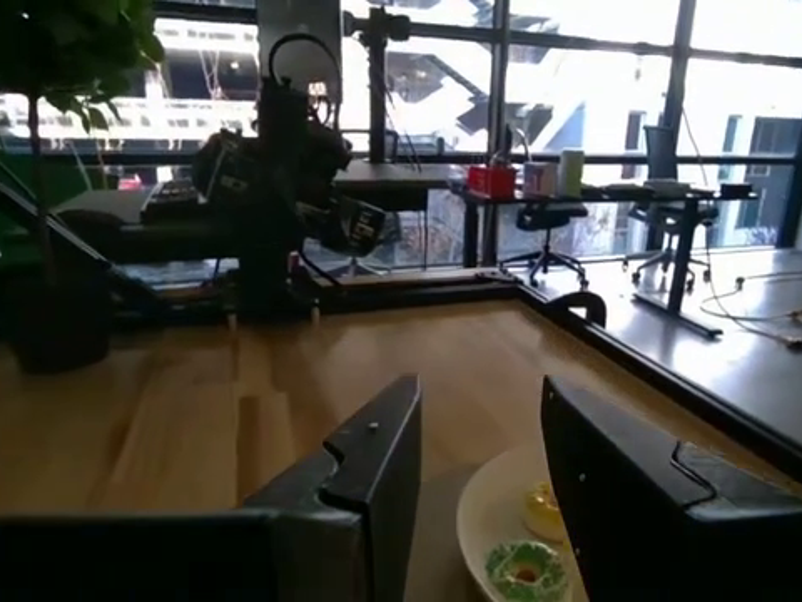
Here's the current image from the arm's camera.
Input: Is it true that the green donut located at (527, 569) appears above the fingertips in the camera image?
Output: No
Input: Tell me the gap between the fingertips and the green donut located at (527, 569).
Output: Approx. 23.6cm
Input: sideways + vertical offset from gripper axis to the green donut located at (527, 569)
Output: 3.8cm to the right; 19.0cm down
